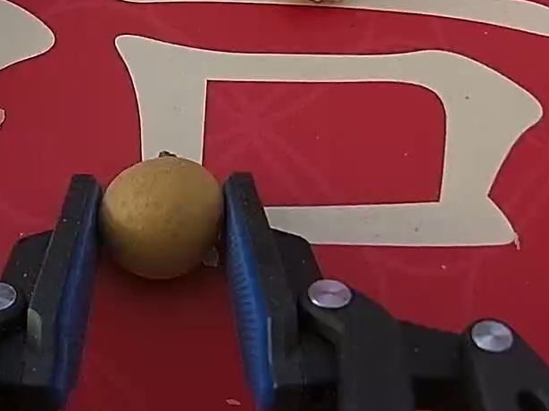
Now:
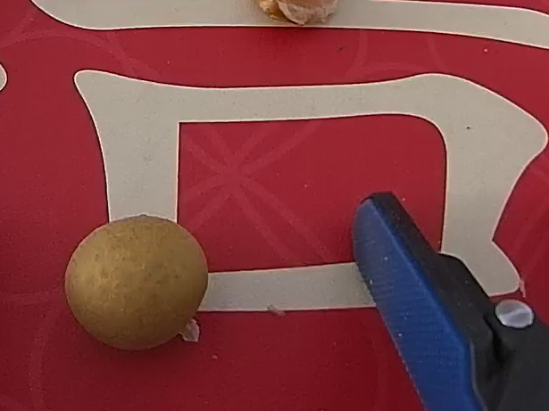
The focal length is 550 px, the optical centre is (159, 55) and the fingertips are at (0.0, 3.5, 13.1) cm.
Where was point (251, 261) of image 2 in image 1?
[267, 198]
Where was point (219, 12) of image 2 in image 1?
out of view
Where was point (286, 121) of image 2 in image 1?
[302, 83]
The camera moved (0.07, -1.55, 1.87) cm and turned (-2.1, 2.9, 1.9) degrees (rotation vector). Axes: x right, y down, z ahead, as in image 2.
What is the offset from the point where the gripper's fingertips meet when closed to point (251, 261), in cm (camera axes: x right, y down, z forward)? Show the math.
In image 1: (267, 198)
Lens distortion: large, but it mostly cancels out here
With the camera's turn undone = (267, 198) rotated by (2.1, -2.9, -1.9) degrees = (242, 172)
Disparity in y = 172 - 261 = -89 px
Pixels from centre = 172 - 55 = 117 px
Depth = (focal length * move down - pixels from centre * move ahead) / disparity = (550 * (-1.55) - 117 * 1.87) / (-89) = (-852.5 - 218.79) / (-89) = -1071.29 / (-89) = 12.0 cm
Right of the camera ≈ 2.1 cm
Down from the camera ≈ 4.8 cm
From the fingertips = (right, down, depth) - fingertips = (2.1, 4.8, 12.0) - (0.0, 3.5, 13.1) = (2.1, 1.3, -1.1) cm
Between the fingers? maybe
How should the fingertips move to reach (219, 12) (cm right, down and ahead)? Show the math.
In image 1: out of view, so can't triangulate
Depth by eye ≈ 15.4 cm
Right of the camera = (x - centre x) * depth / focal length = (219 - 159) * 15.4 / 550 = 1.7 cm
Down from the camera = (y - centre y) * depth / focal length = (12 - 55) * 15.4 / 550 = -1.2 cm
From the fingertips = (right, down, depth) - fingertips = (1.7, -1.2, 15.4) - (0.0, 3.5, 13.1) = (1.7, -4.7, 2.3) cm
Between the fingers? no
